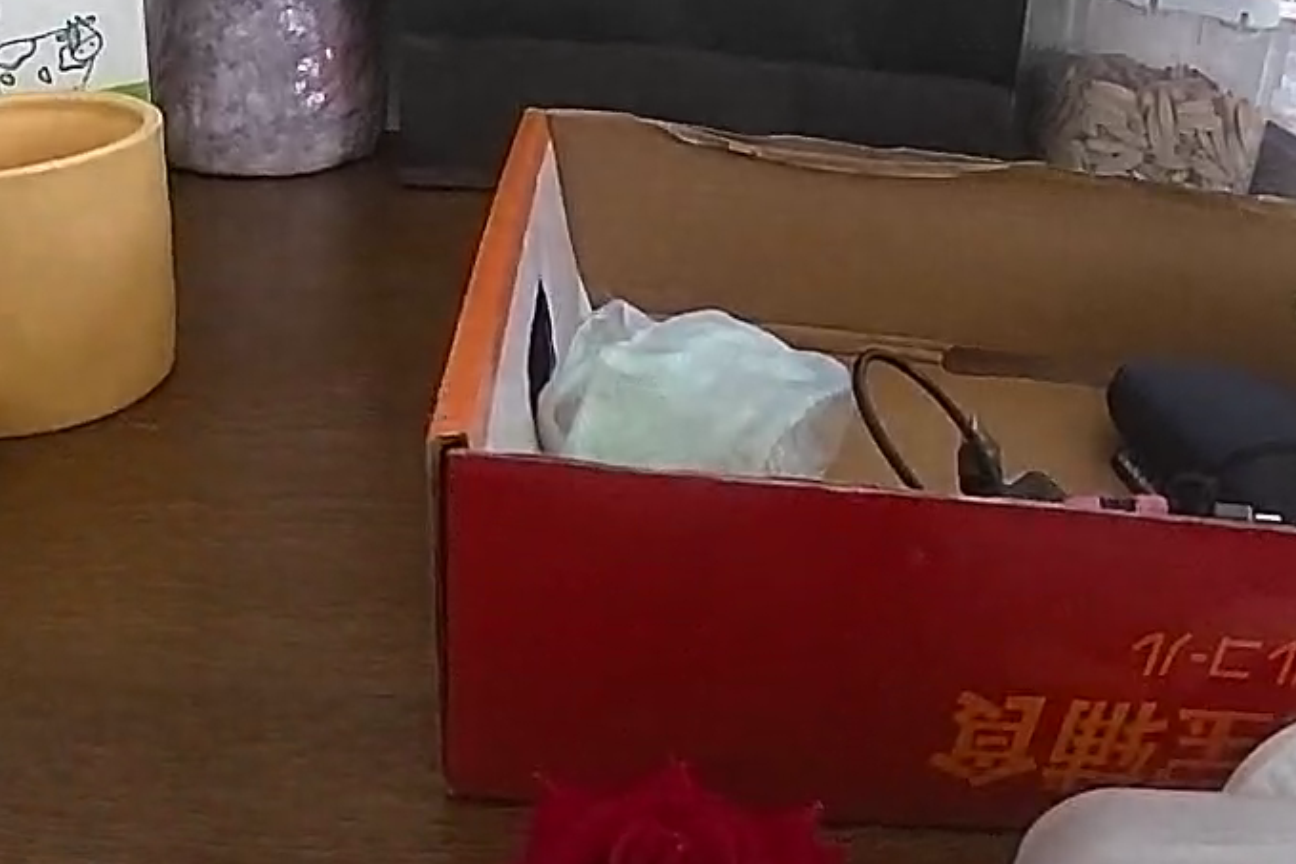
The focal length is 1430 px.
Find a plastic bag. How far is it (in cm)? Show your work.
Pixel: (710, 395)
Opposite edges: (551, 377), (853, 407)
Size in the image = sqrt((853 - 551)**2 + (407 - 377)**2) = 303 px
Physical size ~ 6.4 cm
Depth = focal length * physical size / size in the image = 1430 * 6.4 / 303 = 30.2 cm
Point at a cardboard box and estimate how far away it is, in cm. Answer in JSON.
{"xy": [859, 645], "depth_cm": 22.7}
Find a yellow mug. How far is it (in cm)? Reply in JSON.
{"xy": [12, 248], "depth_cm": 34.2}
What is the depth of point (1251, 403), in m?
0.35
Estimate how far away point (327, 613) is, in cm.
30.8
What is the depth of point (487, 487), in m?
0.22
